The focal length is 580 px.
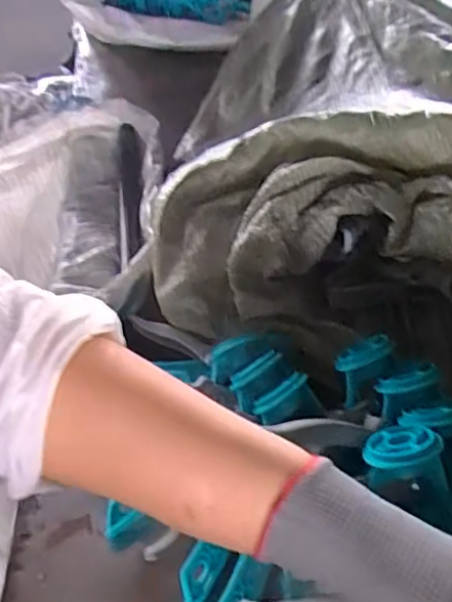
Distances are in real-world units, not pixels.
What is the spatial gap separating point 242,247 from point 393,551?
26.6cm

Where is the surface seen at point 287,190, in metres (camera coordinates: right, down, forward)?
(0.047, -0.083, 0.441)

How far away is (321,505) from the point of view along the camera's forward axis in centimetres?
23.0

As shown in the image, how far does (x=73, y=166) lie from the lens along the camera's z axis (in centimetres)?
80.5

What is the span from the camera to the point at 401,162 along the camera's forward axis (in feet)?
1.540

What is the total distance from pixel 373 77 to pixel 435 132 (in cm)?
21.7

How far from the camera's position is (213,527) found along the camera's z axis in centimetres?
25.8

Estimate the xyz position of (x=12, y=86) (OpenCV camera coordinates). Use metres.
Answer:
(-0.491, -0.493, 1.358)

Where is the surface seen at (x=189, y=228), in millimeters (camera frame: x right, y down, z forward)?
(-31, -61, 492)

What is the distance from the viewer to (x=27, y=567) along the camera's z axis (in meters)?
0.376

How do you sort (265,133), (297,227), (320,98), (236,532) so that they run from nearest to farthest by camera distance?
(236,532) < (297,227) < (265,133) < (320,98)

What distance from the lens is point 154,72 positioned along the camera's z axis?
107.4 centimetres

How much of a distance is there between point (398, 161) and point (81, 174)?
45.8 centimetres

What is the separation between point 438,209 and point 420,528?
0.275 metres

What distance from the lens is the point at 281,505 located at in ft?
0.782

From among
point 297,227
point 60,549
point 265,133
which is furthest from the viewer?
point 265,133

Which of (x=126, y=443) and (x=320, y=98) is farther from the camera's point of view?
(x=320, y=98)

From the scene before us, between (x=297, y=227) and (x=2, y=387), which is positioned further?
(x=297, y=227)

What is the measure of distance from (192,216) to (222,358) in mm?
127

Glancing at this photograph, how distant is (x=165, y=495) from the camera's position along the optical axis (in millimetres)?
258

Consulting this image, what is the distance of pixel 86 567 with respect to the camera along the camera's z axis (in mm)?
389

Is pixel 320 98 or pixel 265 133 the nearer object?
pixel 265 133

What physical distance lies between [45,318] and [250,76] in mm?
594
